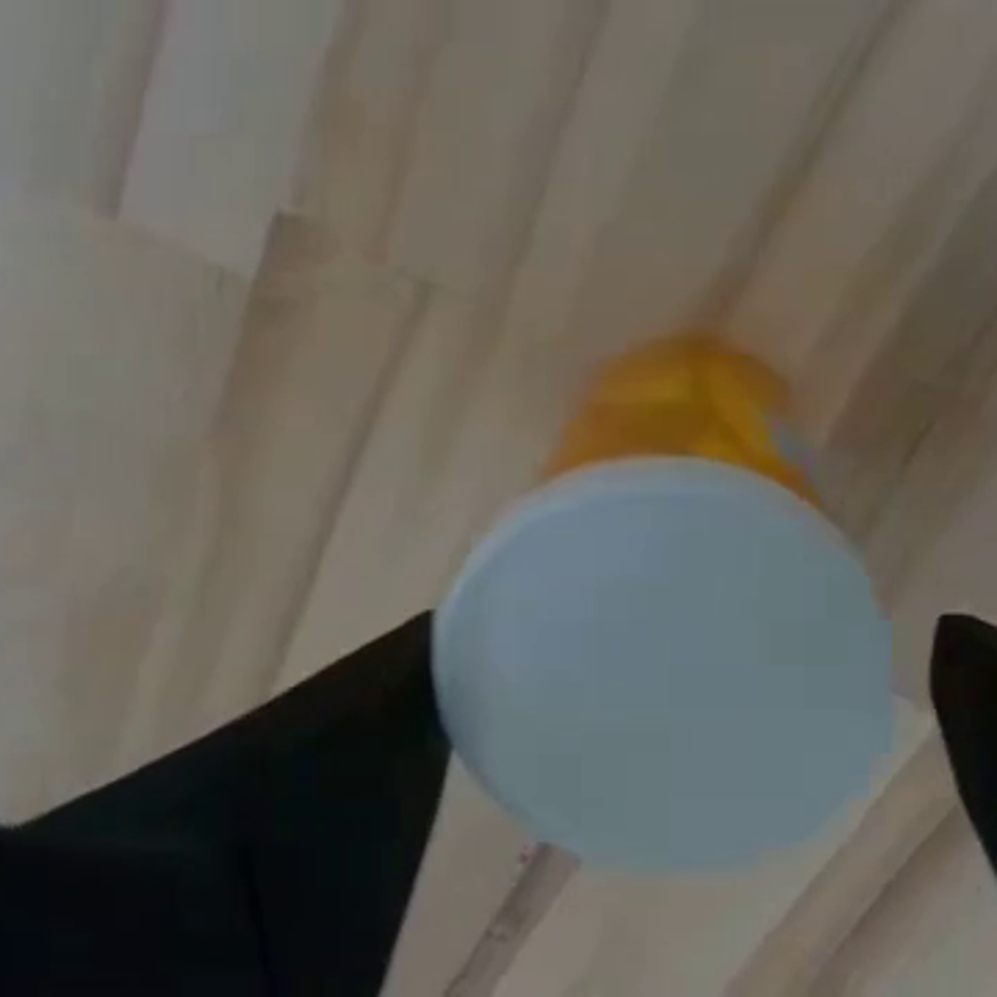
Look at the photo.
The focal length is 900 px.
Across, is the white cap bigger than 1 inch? Yep.
